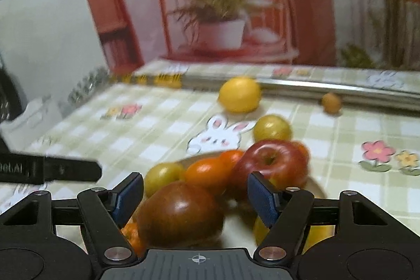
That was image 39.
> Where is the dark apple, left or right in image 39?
right
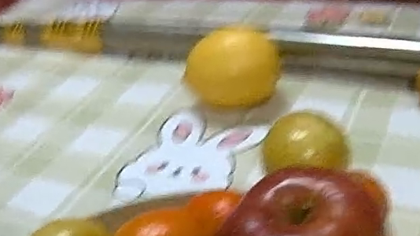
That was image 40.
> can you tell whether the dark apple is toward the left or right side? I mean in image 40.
right
